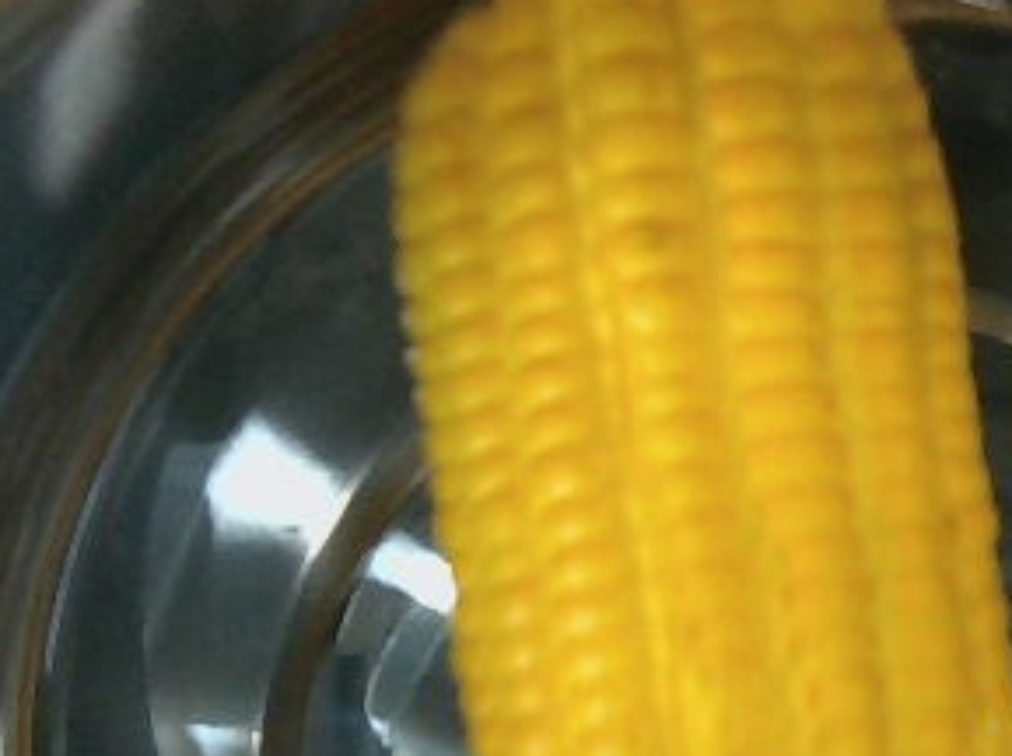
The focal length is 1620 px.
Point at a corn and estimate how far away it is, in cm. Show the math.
Pixel: (677, 211)
Opposite edges: (475, 736), (1009, 661)
Apparent size = √((1009 − 475)² + (736 − 661)²) = 539 px
Actual size ≈ 5.0 cm
Depth = focal length × actual size ÷ apparent size = 1620 × 5.0 ÷ 539 = 15.0 cm
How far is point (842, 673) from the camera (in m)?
0.143
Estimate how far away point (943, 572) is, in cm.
14.8
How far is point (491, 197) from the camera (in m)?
0.142
